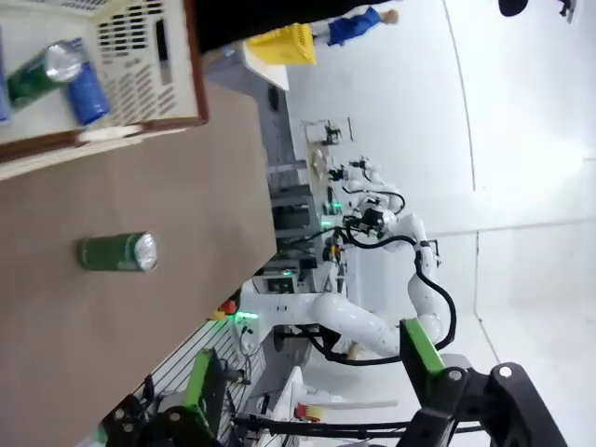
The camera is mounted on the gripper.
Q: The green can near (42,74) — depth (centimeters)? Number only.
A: 24.1
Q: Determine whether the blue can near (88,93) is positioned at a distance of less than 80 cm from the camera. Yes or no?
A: yes
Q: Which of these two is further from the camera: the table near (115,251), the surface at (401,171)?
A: surface at (401,171)
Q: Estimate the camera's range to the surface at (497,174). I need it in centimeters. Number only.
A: 392.4
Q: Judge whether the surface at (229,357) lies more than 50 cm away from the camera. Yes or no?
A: yes
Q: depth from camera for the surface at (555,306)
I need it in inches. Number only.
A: 151.5
